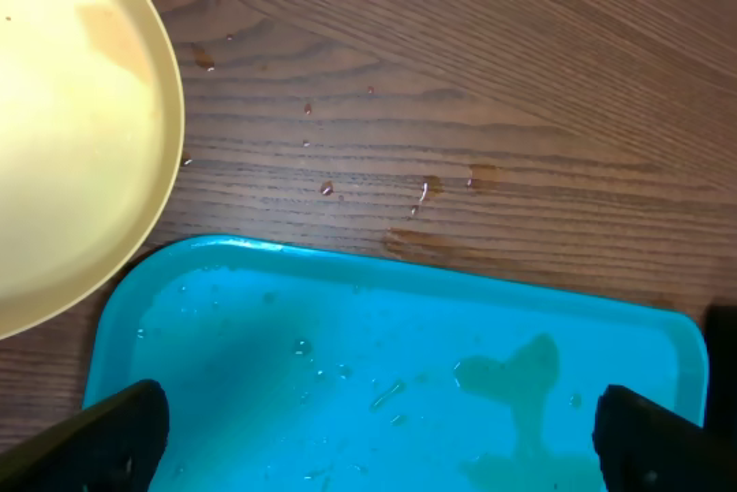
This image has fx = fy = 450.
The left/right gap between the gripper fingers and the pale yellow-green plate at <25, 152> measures 14.5 cm left.
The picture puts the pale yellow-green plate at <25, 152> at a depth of 17.9 cm.
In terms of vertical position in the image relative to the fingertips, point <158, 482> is further down.
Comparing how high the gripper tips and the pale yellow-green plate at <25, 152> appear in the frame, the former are lower.
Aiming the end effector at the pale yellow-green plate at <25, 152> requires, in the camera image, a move up.
